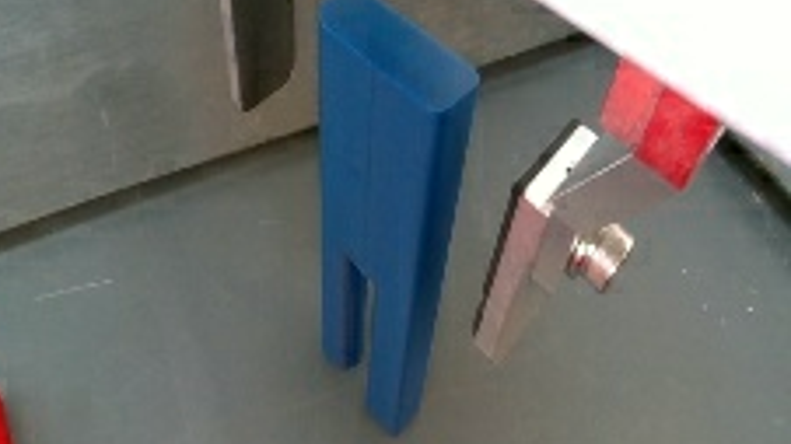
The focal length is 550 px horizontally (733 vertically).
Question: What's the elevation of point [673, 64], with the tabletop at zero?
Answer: 5.0 inches

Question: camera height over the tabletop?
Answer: 6.6 inches

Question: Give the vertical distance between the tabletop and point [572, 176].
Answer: 3.9 inches

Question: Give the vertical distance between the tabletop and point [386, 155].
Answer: 3.4 inches

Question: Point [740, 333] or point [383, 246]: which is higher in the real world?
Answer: Point [383, 246]

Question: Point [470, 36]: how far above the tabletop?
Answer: 0.7 inches

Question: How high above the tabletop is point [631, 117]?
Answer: 4.3 inches

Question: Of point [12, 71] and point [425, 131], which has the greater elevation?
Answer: Point [425, 131]

